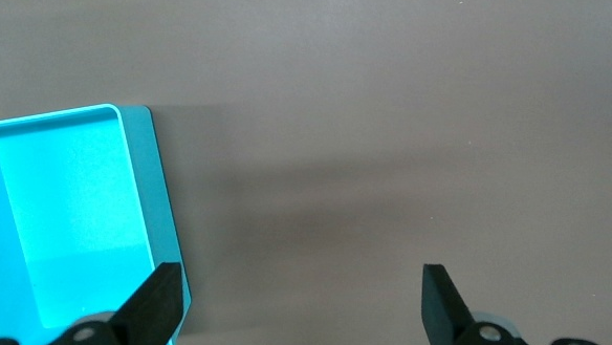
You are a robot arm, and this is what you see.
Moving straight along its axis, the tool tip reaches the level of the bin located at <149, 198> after 34 cm.
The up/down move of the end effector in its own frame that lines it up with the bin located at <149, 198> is 7 cm down.
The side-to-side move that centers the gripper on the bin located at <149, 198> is 22 cm to the left.
